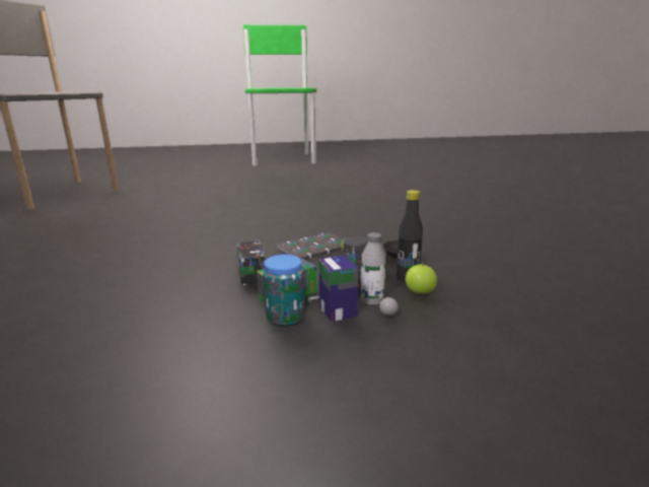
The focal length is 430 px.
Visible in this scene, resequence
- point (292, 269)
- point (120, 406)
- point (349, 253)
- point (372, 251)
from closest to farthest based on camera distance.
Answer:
point (120, 406) → point (292, 269) → point (372, 251) → point (349, 253)

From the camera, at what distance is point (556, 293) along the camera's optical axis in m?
1.032

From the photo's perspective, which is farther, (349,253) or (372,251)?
(349,253)

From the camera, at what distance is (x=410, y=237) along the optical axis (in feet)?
3.480

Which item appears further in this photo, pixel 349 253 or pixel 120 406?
pixel 349 253

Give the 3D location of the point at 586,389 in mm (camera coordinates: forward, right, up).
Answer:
(712, 438, -243)

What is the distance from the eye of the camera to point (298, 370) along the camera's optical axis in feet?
2.511

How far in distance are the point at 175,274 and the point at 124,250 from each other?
11.52 inches

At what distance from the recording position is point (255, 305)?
0.992m

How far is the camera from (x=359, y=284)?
1.055 m

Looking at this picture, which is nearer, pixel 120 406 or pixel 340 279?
pixel 120 406

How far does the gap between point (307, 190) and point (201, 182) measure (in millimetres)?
612

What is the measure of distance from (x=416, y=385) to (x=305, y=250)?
2.116 ft

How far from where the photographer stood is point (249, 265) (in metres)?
1.080

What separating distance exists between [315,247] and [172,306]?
48.0 centimetres

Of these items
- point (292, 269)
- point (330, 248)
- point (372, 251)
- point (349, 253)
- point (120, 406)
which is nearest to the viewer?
point (120, 406)

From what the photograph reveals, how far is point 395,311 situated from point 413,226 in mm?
236

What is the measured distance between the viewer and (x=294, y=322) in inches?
35.66

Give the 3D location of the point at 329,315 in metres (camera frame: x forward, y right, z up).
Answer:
(0.925, 0.010, -0.155)

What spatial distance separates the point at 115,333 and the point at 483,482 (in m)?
0.736

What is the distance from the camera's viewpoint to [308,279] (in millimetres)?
1026

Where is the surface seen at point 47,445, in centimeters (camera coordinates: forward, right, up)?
(61.2, -39.8, -29.1)

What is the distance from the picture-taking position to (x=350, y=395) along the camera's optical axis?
0.704 metres
